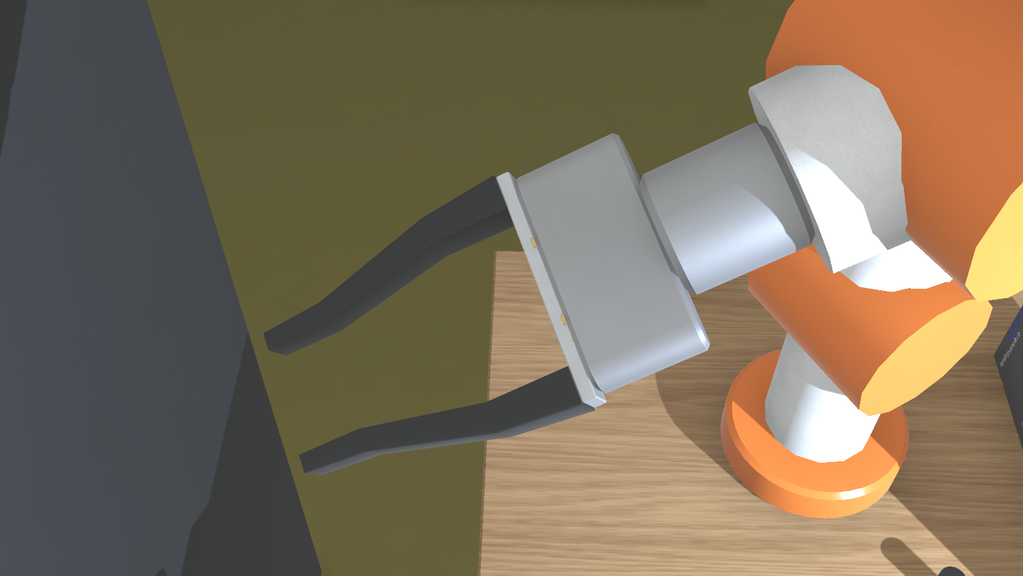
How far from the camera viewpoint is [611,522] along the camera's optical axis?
79.1 centimetres

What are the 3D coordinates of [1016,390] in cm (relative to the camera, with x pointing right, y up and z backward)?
(38.9, -7.9, -84.1)

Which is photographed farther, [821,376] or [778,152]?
[821,376]

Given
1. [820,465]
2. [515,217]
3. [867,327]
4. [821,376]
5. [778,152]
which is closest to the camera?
[778,152]

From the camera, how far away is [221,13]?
90.07 inches

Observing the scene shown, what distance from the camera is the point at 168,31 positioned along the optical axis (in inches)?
88.59

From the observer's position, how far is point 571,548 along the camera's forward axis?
0.778 meters

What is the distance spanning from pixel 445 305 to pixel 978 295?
1427 mm

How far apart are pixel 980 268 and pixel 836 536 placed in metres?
0.455

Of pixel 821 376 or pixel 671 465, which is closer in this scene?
pixel 821 376

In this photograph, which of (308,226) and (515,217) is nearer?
(515,217)

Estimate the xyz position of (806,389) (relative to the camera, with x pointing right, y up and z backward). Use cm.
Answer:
(19.8, -6.8, -73.4)

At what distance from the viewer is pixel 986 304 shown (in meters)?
0.657

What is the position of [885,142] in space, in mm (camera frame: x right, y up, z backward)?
(129, 50, -375)

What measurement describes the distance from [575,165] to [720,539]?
17.10 inches

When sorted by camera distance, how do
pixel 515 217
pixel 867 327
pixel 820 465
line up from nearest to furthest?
pixel 515 217 < pixel 867 327 < pixel 820 465

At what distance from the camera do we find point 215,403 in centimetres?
97.3

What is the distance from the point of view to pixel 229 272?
1.006 m

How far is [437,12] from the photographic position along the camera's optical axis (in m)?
2.290

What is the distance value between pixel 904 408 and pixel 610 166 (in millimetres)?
521

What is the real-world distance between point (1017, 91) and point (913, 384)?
379 mm

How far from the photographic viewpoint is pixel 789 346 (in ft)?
2.413

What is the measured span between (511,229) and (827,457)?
1164 mm
